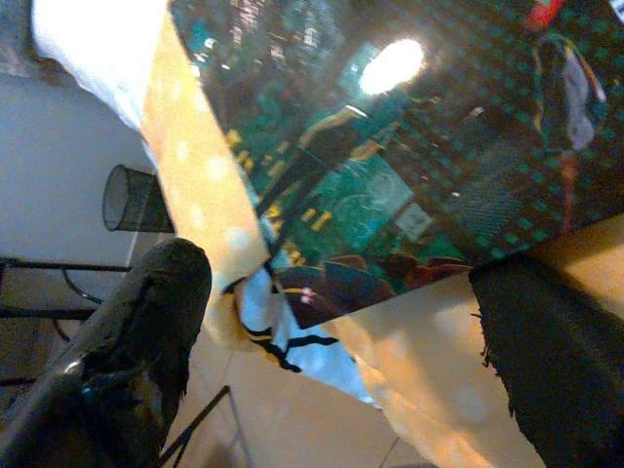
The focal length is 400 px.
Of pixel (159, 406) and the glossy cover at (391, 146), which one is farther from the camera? the glossy cover at (391, 146)
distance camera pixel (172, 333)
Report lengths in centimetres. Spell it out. seven centimetres
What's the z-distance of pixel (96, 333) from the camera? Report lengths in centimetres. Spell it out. six centimetres
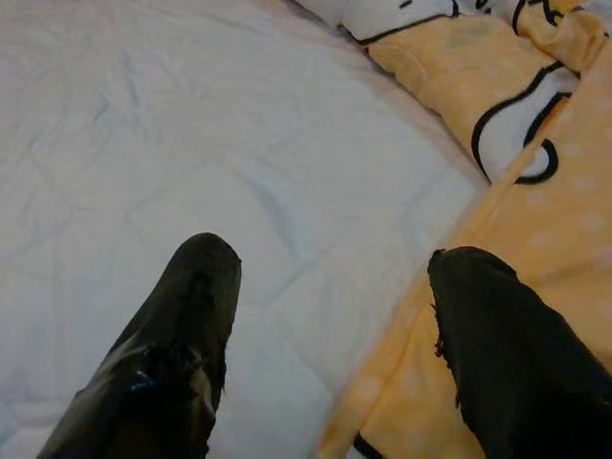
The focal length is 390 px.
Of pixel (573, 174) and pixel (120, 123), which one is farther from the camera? pixel (120, 123)
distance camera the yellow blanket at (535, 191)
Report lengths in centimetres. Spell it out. twenty-four centimetres
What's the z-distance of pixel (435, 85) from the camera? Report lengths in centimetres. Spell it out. thirty-one centimetres
